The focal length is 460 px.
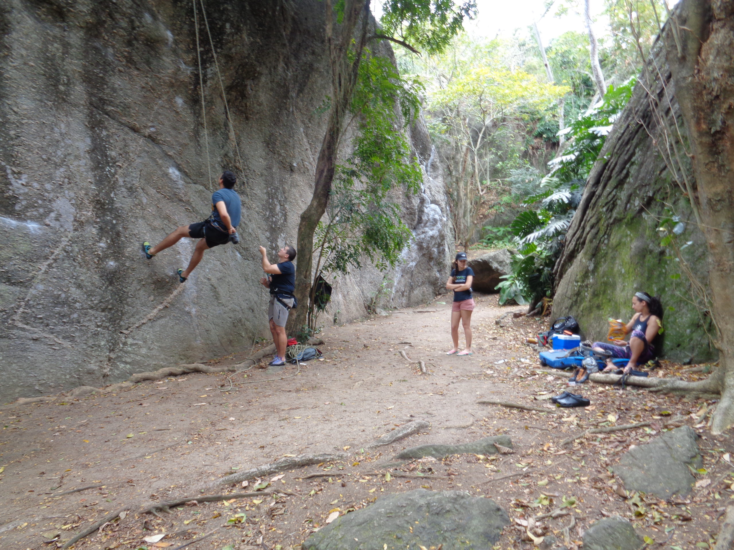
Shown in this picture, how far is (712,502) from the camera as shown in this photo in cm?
285

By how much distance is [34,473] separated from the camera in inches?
145

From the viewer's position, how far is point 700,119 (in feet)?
11.6

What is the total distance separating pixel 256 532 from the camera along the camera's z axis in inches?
114

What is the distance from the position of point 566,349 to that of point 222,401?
4.86 meters

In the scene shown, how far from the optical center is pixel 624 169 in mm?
7359

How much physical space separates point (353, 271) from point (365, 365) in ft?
16.6

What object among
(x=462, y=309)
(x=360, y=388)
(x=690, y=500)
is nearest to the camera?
(x=690, y=500)

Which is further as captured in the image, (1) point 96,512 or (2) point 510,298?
(2) point 510,298

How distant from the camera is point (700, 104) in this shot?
353cm

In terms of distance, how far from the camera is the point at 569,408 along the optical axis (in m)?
4.62

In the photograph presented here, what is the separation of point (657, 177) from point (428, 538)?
5.97 metres

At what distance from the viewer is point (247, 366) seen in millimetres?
6801

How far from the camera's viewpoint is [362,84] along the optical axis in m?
7.98

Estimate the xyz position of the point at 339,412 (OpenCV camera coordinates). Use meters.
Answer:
(-0.30, 1.48, 4.97)

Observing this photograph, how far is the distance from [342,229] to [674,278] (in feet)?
17.2

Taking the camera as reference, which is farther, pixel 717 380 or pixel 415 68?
pixel 415 68

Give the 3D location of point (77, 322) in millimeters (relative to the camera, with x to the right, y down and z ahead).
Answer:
(-3606, 598, 5754)

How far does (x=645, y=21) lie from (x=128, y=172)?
21.2 feet

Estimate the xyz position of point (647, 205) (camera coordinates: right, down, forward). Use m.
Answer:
(4.01, -1.00, 6.61)

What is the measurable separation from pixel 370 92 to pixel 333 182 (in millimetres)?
1681

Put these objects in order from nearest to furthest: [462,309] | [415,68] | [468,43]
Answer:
[462,309] < [468,43] < [415,68]

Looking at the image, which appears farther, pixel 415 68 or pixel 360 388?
pixel 415 68
